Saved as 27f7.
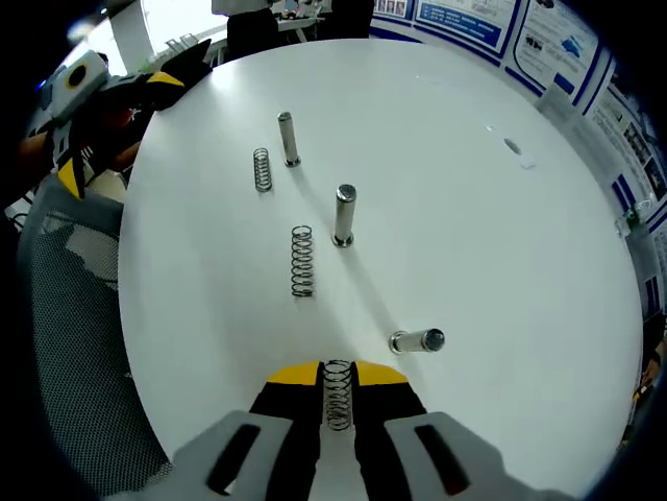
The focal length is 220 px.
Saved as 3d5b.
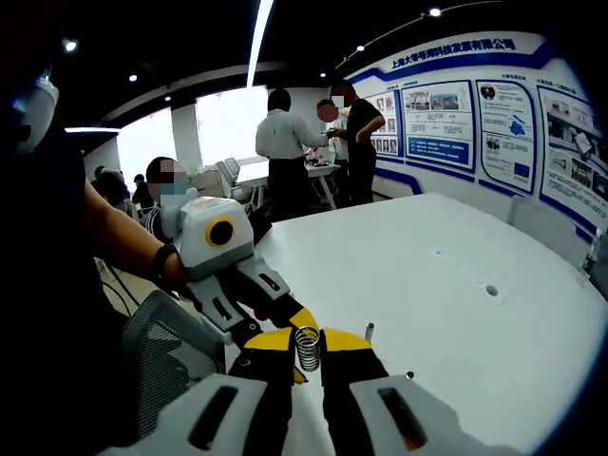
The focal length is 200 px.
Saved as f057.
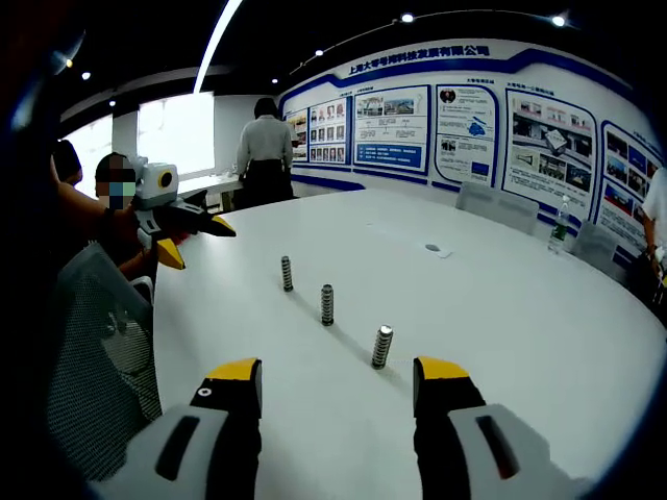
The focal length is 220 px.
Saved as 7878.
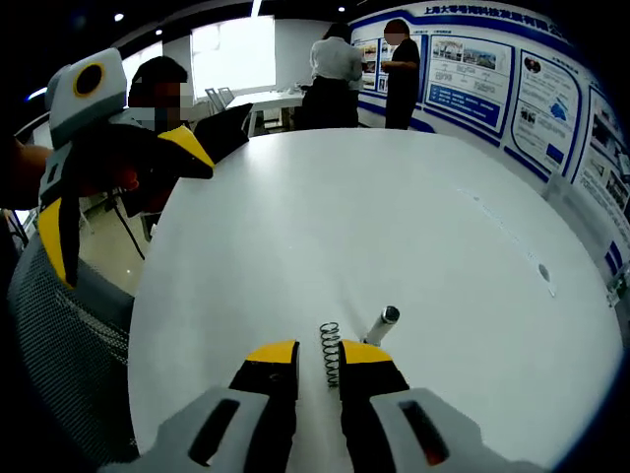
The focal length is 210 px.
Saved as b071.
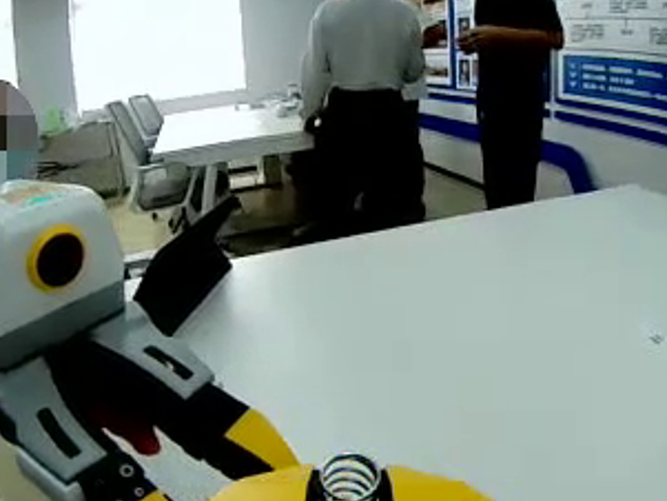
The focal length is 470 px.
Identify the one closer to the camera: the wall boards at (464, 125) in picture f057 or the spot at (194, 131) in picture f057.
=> The wall boards at (464, 125) in picture f057.
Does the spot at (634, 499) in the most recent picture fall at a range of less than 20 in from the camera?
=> Yes.
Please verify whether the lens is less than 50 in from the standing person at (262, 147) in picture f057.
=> No.
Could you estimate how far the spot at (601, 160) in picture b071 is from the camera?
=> 94.1 in.
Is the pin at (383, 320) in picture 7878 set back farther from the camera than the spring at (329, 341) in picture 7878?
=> No.
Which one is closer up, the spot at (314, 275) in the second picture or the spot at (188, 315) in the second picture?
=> The spot at (188, 315) in the second picture.
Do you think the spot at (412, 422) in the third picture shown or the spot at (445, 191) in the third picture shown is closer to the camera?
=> The spot at (412, 422) in the third picture shown.
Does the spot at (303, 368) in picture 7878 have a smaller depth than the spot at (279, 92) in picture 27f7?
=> Yes.
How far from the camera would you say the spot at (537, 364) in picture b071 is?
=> 17.4 in.
